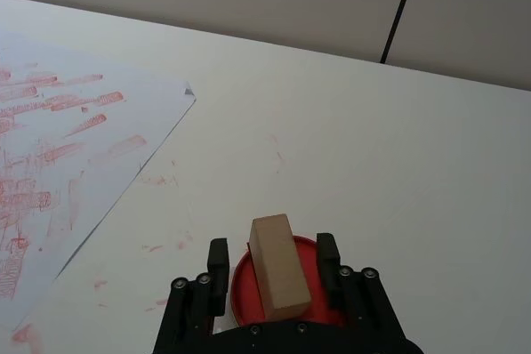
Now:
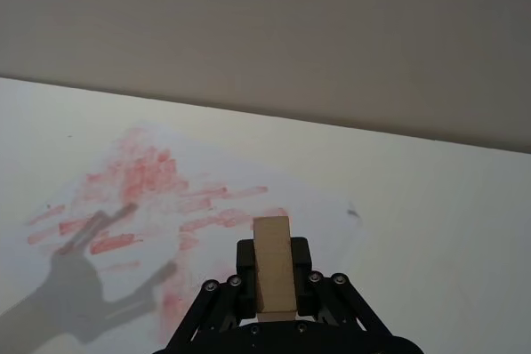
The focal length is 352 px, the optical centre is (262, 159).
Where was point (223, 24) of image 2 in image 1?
out of view
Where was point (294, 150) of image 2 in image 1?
[136, 42]
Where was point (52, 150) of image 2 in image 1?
out of view
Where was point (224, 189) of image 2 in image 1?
[54, 78]
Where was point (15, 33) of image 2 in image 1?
out of view
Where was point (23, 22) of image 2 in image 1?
out of view
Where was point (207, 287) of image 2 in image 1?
on the gripper
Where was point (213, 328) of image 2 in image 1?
on the gripper
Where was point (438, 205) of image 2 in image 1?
[267, 83]
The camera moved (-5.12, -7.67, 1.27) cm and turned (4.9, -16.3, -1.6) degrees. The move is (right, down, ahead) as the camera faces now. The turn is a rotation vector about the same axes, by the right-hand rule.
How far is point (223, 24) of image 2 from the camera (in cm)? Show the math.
Same point in image 1: out of view, so can't triangulate
Depth by eye ~ 34.5 cm
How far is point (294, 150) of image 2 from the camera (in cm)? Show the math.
Same point in image 1: (136, 42)
Lens distortion: small
Corrected for the turn = (136, 42) rotated by (-4.9, 16.3, 1.6) degrees = (245, 78)
Disparity in y = 78 - 150 = -72 px
Pixels from centre = 78 - 159 = -81 px
Depth = (focal length * move down - pixels from centre * move ahead) / disparity = (352 * (-7.67) - (-81) * 1.27) / (-72) = (-2699.84 - (-102.87)) / (-72) = -2596.97 / (-72) = 36.1 cm
